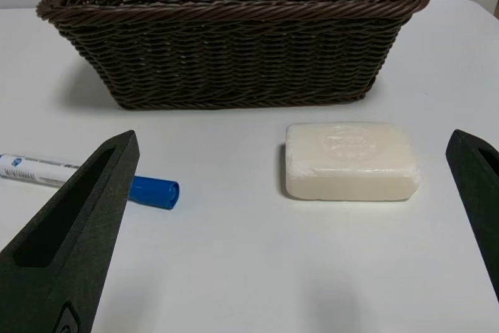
Question: How long is the cream soap-like block physically? Reply in plain English.
Answer: close to 3.4 inches

Question: Give the 3D distance separating the cream soap-like block seen at [351, 161] and the blue-capped marker seen at [48, 172]. Reply in plain English.
Answer: About 8.3 inches apart.

Question: What's the distance to the cream soap-like block from the camera position? Reply in plain English.
Answer: Estimated at 10.5 inches.

